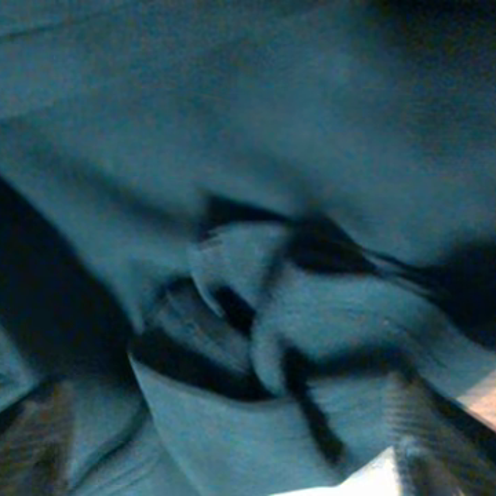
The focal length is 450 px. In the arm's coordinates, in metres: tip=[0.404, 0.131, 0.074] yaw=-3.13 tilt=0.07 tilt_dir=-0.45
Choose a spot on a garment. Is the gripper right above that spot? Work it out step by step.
Garment: pixel (81, 243)
Where the gripper would land: (239, 260)
Offset right in the image ≈ -0.061 m
Offset up in the image ≈ 0.002 m
Image right, in the arm's axes = (cos(yaw), sin(yaw)) = (cos(-3.13), sin(-3.13)) = (-1.000, -0.012)
Image up, in the arm's axes = (-sin(yaw), cos(yaw)) = (0.012, -1.000)
Move = offset right × image right + offset up × image up = -0.061 × (-1.000, -0.012) + 0.002 × (0.012, -1.000) = (0.061, -0.001) m
New position = tip + move = (0.404, 0.131) + (0.061, -0.001) = (0.465, 0.130) m
Length of the move = √(0.061² + (-0.001)²) = 0.061 m
Lined up (within 0.02 m)? 0.061 ≥ 0.02, so no
